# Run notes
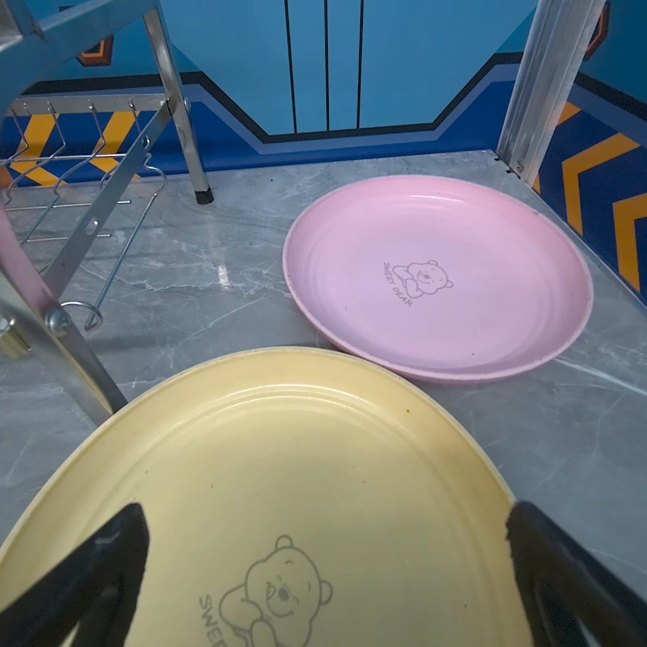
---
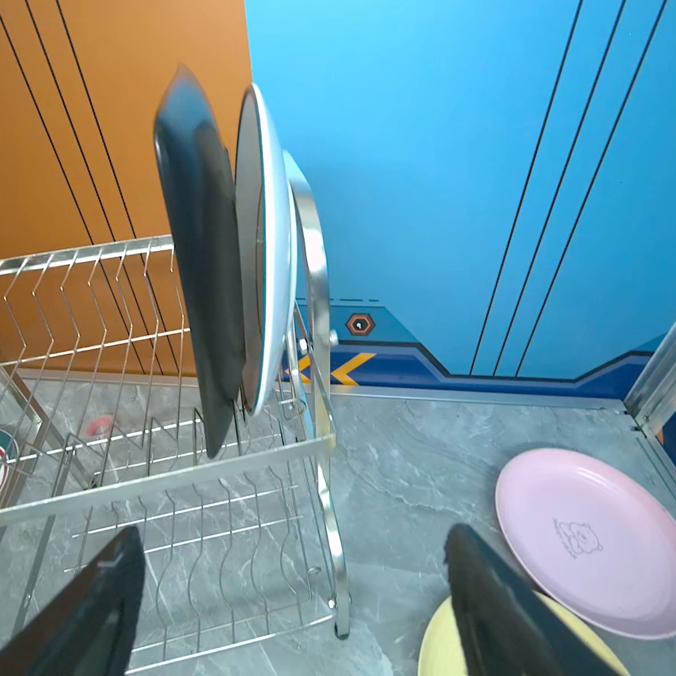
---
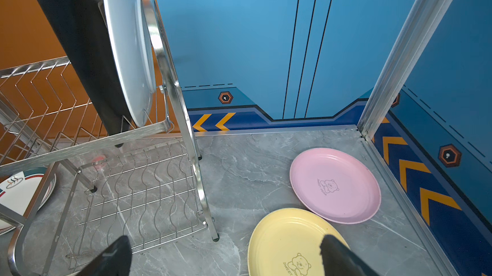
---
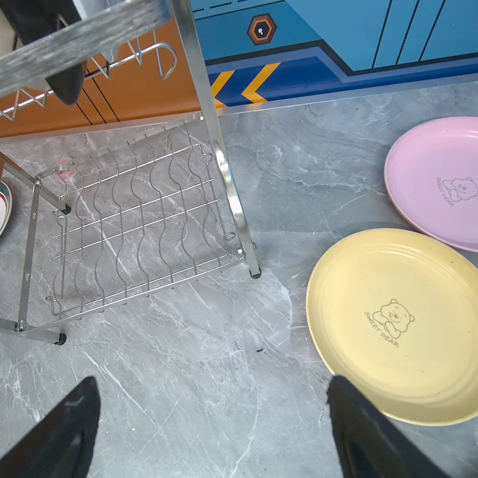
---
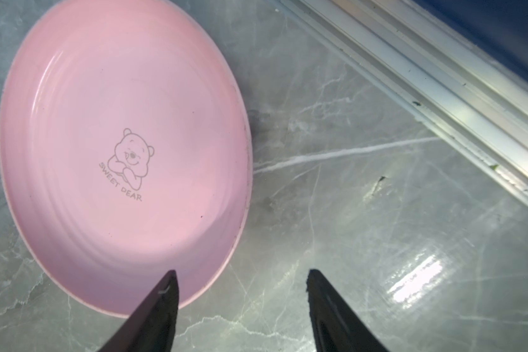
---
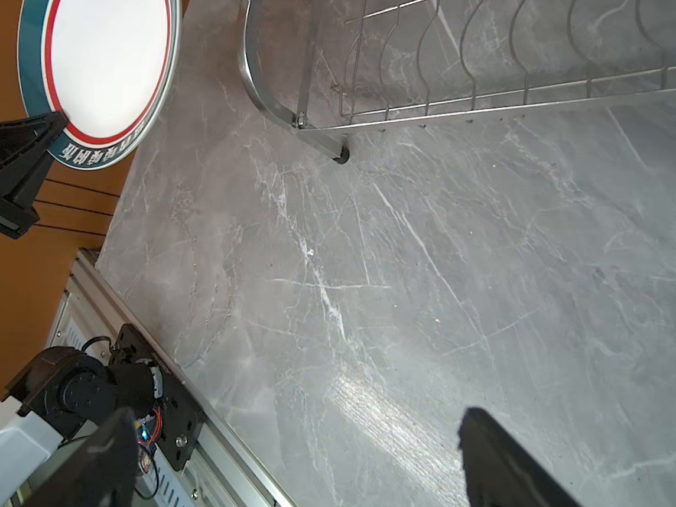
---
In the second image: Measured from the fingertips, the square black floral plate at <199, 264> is 4.4 in away.
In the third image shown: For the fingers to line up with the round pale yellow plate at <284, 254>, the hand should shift 4.9 in right.
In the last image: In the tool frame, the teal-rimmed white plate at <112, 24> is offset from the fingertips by 5.9 in left, 2.4 in up and 11.8 in forward.
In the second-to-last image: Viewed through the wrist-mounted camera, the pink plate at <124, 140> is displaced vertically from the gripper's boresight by 1.1 in up.
